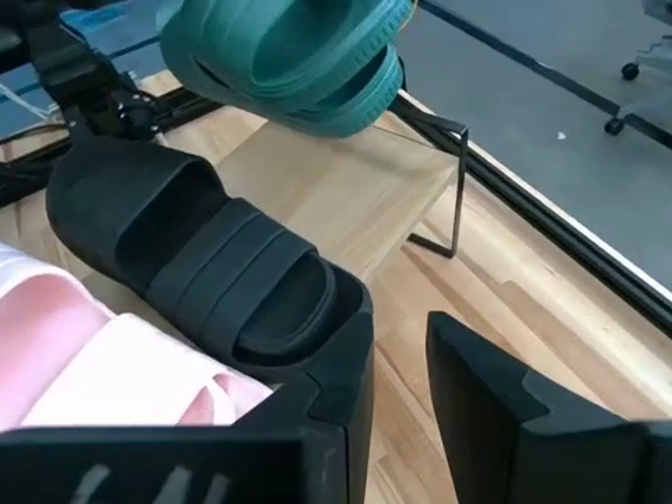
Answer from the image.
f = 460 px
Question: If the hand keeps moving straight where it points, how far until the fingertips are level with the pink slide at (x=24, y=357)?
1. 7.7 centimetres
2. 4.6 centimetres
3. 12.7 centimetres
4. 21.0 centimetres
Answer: 3

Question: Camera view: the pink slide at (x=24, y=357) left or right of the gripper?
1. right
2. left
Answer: 2

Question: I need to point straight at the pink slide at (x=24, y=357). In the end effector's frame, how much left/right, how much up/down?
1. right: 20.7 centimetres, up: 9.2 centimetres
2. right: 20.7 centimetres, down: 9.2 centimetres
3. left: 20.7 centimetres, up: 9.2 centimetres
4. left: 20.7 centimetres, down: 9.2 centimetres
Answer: 4

